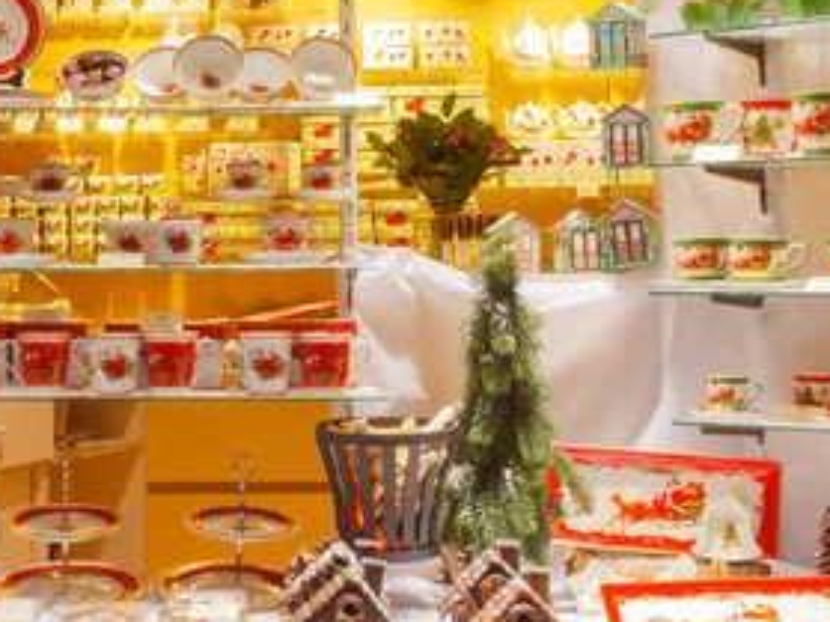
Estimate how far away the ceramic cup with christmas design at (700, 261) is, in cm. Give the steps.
Opposite edges: (674, 258), (727, 258)
Actual size ≈ 9.6 cm
Apparent size = 727 − 674 = 53 px
Focal length ≈ 1790 px
Depth = focal length × actual size ÷ apparent size = 1790 × 9.6 ÷ 53 = 324.2 cm
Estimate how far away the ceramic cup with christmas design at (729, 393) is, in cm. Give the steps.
Opposite edges: (705, 393), (760, 393)
Actual size ≈ 9.7 cm
Apparent size = 760 − 705 = 55 px
Depth = focal length × actual size ÷ apparent size = 1790 × 9.7 ÷ 55 = 315.7 cm
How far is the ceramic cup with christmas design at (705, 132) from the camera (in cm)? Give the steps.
Opposite edges: (661, 125), (739, 125)
Actual size ≈ 14.1 cm
Apparent size = 739 − 661 = 78 px
Depth = focal length × actual size ÷ apparent size = 1790 × 14.1 ÷ 78 = 323.6 cm
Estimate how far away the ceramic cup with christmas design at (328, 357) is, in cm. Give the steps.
Opposite edges: (293, 355), (362, 355)
Actual size ≈ 12.6 cm
Apparent size = 362 − 293 = 69 px
Depth = focal length × actual size ÷ apparent size = 1790 × 12.6 ÷ 69 = 326.9 cm
